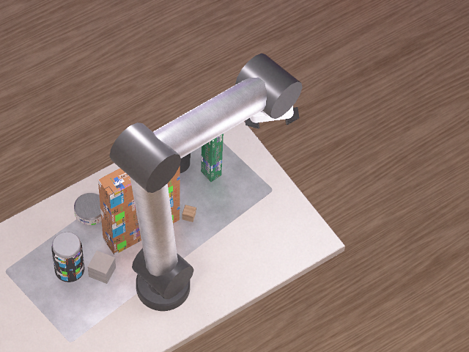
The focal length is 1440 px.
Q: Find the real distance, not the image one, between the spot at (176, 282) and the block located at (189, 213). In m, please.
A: Around 0.27m.
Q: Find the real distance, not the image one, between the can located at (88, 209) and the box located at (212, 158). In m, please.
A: Around 0.35m.
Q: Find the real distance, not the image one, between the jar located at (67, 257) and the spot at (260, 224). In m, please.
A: Around 0.54m.
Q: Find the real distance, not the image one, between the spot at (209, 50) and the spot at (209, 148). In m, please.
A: Around 1.45m.
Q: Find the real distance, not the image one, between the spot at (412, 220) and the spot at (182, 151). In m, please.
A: Around 1.81m.
